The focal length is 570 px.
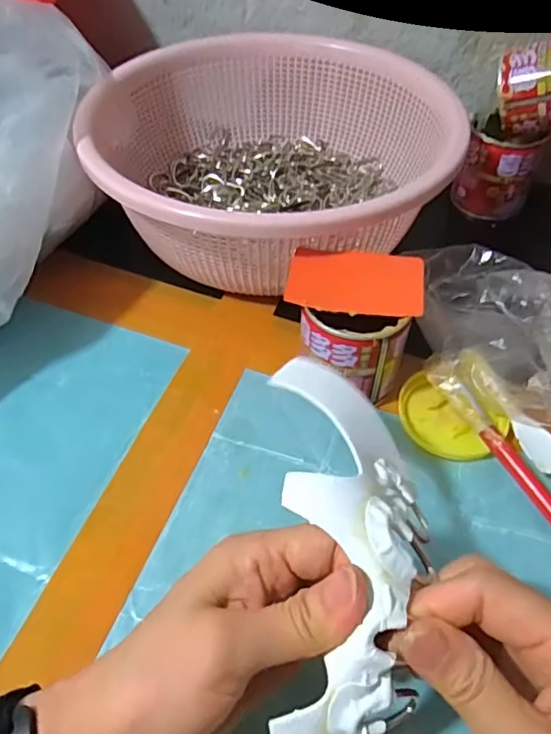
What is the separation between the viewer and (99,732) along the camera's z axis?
0.618 ft

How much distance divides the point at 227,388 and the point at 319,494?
0.557 ft

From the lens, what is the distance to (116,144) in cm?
45.7

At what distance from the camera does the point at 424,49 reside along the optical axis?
0.50 meters

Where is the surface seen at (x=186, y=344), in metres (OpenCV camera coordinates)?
(-0.063, -0.016, 0.403)

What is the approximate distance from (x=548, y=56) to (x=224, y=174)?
0.27m

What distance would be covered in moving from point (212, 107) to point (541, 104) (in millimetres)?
284

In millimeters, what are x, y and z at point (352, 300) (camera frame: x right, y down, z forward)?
(45, -39, 331)

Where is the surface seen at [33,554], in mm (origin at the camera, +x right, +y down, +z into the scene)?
(-129, 100, 303)

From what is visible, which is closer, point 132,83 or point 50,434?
point 50,434

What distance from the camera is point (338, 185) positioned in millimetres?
513

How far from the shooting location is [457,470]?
338 mm

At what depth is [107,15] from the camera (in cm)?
56.7

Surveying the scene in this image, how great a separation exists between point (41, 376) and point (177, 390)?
0.09 meters

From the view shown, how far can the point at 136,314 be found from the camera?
1.389 feet

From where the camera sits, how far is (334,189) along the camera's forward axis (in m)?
0.51

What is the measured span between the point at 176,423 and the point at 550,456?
0.23 metres

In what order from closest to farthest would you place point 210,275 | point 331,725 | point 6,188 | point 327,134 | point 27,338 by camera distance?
point 331,725
point 6,188
point 27,338
point 210,275
point 327,134

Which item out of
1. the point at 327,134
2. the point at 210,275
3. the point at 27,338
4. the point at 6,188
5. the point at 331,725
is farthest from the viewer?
the point at 327,134

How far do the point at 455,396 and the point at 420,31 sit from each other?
0.34 meters

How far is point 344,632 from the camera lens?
0.640 ft

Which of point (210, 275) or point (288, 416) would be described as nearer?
point (288, 416)

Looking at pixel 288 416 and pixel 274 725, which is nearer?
pixel 274 725
